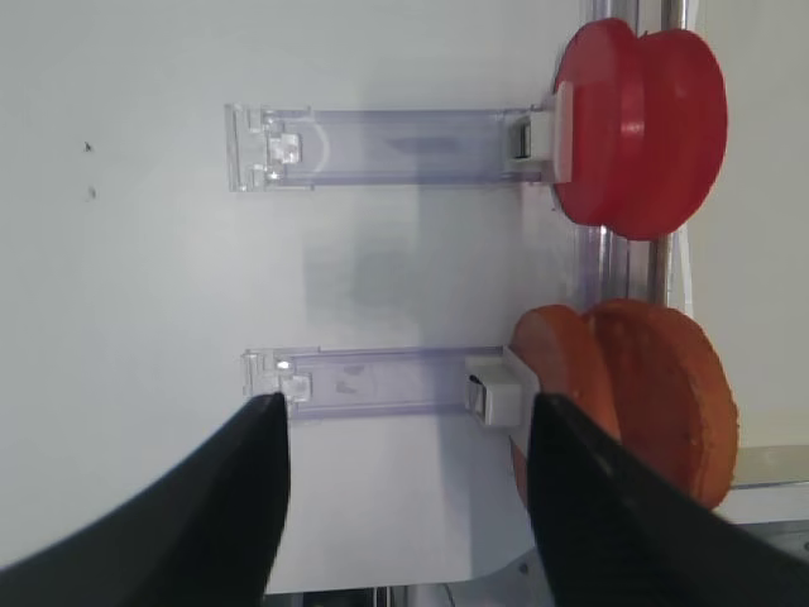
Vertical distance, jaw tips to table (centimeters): 18.1
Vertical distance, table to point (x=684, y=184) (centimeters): 7.3
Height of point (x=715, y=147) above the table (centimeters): 7.9
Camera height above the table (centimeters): 29.6
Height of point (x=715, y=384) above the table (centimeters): 9.2
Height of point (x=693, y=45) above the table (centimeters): 6.6
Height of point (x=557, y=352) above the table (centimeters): 7.6
